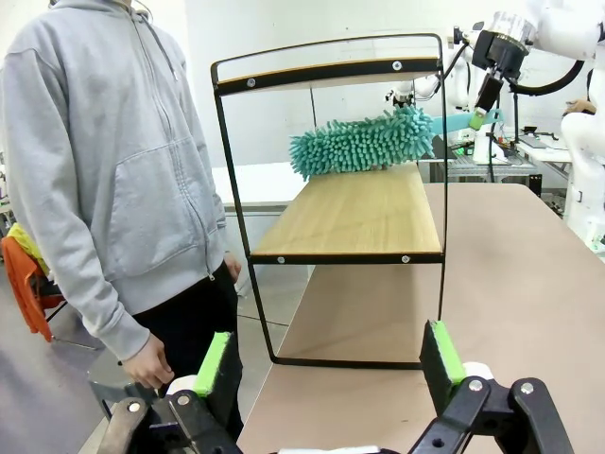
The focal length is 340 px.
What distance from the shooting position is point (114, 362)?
1.066 meters

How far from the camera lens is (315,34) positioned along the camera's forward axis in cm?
300.8

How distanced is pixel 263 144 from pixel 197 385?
289.9cm

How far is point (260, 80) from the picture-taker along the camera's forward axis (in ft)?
0.923

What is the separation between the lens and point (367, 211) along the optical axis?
43.2 centimetres

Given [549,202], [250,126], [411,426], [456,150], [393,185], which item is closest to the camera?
[411,426]

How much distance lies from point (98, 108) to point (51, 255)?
0.240 meters

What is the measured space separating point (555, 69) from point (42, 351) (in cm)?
492.7

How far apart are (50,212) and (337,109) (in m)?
3.295

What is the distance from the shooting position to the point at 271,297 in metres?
2.095

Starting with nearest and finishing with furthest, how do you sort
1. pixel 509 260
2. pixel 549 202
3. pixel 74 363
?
pixel 509 260, pixel 74 363, pixel 549 202

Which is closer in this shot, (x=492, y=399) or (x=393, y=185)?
(x=492, y=399)

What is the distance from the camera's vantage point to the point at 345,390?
1.198 ft

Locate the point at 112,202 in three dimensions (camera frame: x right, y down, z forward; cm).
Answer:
(-31.7, -4.9, 50.8)

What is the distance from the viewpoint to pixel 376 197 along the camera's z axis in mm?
480

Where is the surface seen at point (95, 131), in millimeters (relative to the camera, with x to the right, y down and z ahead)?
(-330, -158, 455)

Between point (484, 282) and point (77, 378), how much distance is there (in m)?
1.906

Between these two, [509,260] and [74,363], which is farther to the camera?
[74,363]

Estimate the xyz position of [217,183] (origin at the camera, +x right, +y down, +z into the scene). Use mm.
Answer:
(-377, -216, 1461)

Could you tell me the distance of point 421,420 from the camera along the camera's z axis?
308 millimetres

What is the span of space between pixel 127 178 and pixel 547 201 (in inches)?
148.39

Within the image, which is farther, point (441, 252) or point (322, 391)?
point (322, 391)

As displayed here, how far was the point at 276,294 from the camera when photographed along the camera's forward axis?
83.39 inches
